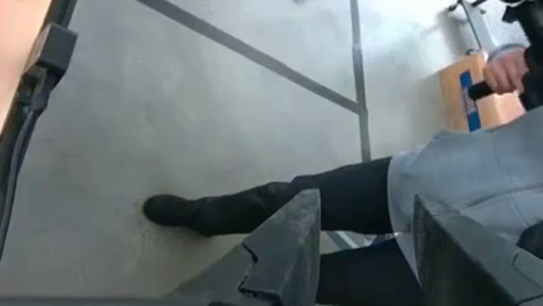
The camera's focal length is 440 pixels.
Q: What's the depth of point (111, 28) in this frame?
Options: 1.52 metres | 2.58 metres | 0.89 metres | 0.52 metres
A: 1.52 metres
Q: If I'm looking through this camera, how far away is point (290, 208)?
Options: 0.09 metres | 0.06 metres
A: 0.09 metres
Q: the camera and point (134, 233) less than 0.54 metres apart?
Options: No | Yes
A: No
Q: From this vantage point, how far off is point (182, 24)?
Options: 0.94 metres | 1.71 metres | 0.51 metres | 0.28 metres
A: 1.71 metres
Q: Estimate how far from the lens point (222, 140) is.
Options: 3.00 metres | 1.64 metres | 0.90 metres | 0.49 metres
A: 1.64 metres
